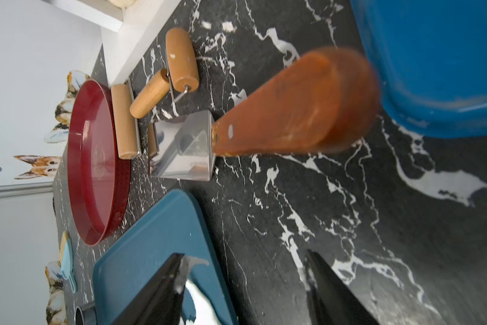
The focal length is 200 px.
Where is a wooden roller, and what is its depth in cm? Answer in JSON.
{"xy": [183, 67], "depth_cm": 20.4}
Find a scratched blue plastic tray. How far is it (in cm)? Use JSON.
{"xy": [171, 229], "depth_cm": 24.9}
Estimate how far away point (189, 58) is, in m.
0.208
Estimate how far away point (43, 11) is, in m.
0.373
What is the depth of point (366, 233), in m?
0.124
